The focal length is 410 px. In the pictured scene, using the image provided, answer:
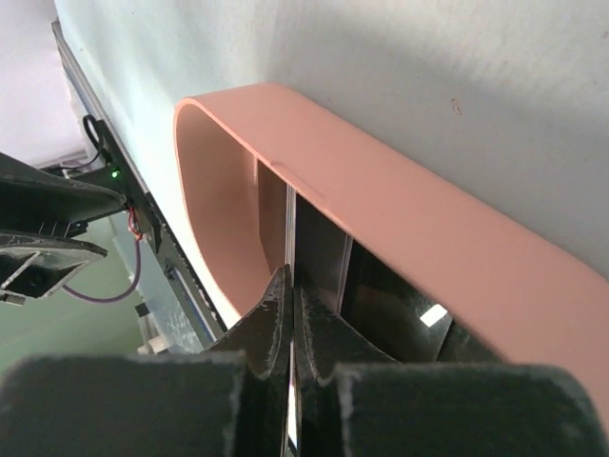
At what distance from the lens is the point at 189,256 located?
0.43 metres

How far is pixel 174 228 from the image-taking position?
438mm

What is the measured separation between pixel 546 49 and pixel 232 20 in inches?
5.73

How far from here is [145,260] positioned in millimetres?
702

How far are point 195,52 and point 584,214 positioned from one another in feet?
0.70

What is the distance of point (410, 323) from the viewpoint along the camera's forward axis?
0.492 ft

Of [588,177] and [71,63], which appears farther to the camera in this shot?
[71,63]

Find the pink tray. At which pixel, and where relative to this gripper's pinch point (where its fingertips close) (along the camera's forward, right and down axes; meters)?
(461, 237), offset (-0.051, 0.042, -0.015)

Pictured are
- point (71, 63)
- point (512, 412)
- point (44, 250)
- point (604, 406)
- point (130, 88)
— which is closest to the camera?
point (512, 412)

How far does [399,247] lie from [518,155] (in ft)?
0.13

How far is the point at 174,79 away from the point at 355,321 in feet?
0.68

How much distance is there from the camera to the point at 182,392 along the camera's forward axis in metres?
0.03

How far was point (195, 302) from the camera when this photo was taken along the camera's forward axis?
0.48 metres

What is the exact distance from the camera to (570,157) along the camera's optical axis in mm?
93

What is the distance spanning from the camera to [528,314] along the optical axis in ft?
0.27

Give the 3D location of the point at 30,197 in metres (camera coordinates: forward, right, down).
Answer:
(0.237, -0.161, -0.018)

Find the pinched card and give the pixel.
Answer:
[285, 235]

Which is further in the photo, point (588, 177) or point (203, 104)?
point (203, 104)

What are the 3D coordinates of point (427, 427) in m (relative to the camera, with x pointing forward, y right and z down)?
(0.030, 0.009, 0.015)
